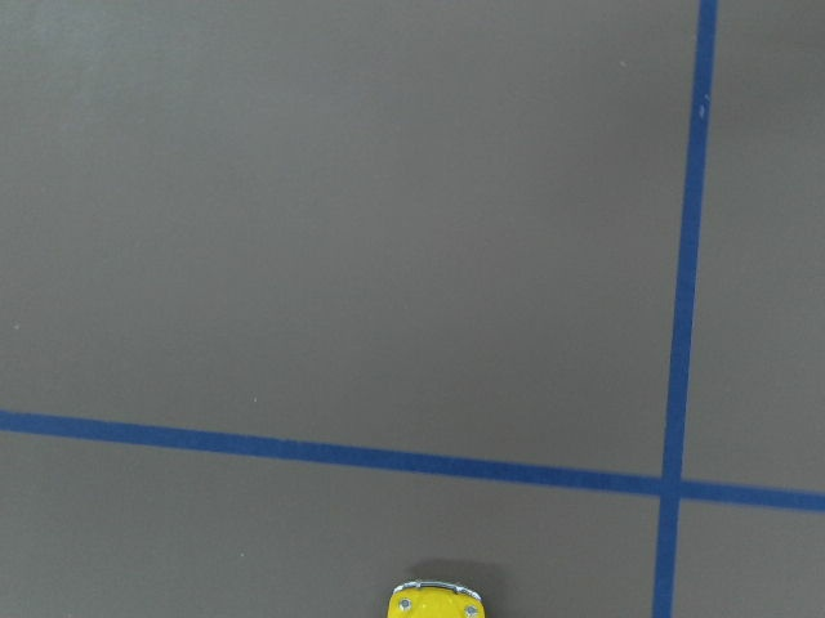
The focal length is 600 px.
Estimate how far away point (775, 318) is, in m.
0.323
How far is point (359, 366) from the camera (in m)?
0.314
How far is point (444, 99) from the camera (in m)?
0.323
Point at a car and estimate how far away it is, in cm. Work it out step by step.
Location: (422, 598)
Endpoints: (391, 598), (480, 598)
Apparent size = 480 - 391 = 89 px
True size ~ 4.5 cm
Distance from the camera = focal length * true size / apparent size = 600 * 4.5 / 89 = 30.3 cm
